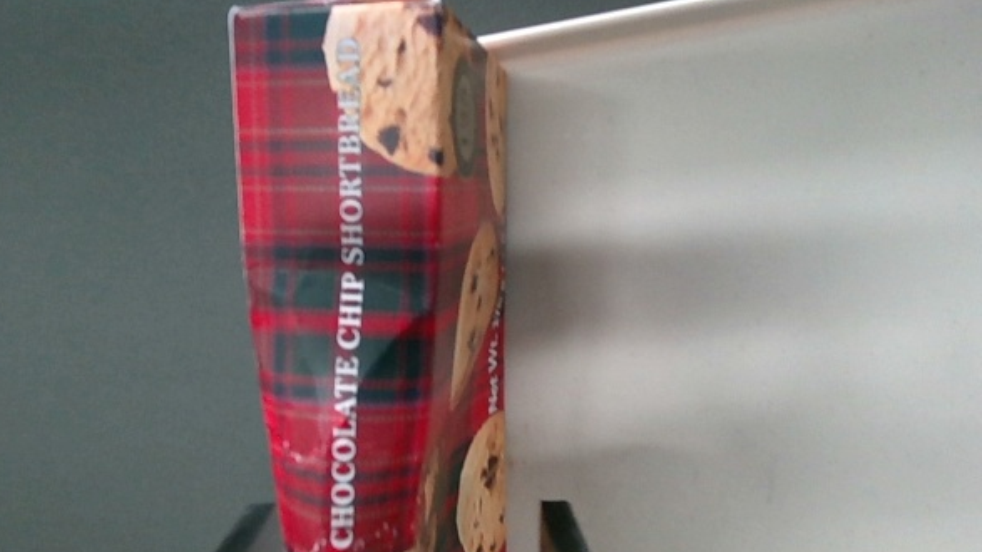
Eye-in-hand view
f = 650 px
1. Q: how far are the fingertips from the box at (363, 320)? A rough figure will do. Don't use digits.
eight centimetres
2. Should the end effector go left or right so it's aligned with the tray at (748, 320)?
right
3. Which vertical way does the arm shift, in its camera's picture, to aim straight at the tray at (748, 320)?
up
